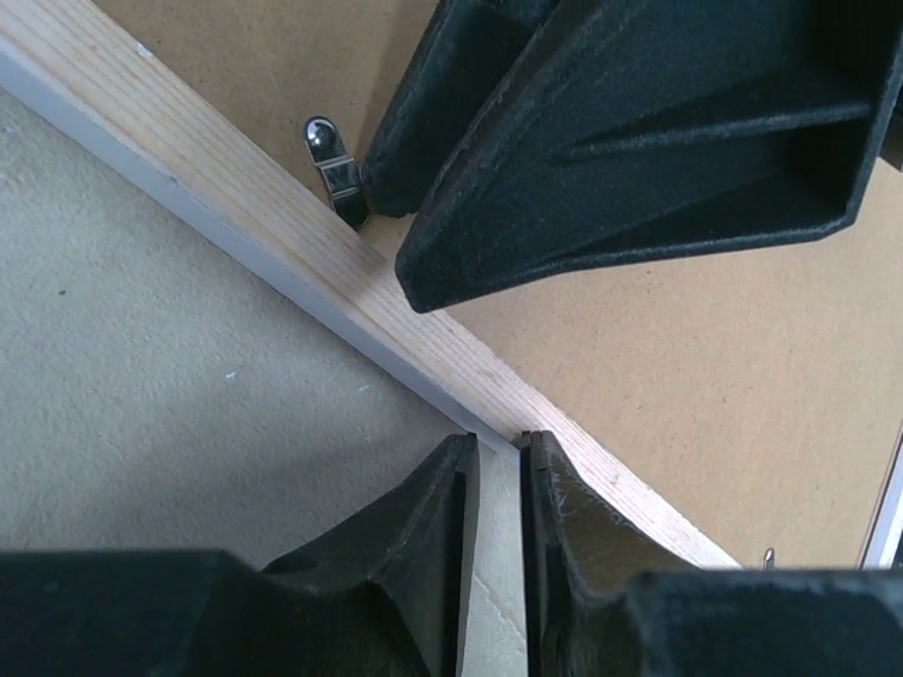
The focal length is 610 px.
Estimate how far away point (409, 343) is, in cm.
12.8
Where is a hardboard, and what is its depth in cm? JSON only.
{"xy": [728, 360], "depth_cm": 22.4}
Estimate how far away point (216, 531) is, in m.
0.124
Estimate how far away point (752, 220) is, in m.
0.107
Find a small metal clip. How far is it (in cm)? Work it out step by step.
Location: (335, 161)
Opposite edges: (314, 117), (361, 223)
Size in pixels = sqrt((361 - 314)**2 + (223 - 117)**2) = 116 px
Real size ~ 2.3 cm
Depth = focal length * real size / size in pixels = 610 * 2.3 / 116 = 12.1 cm
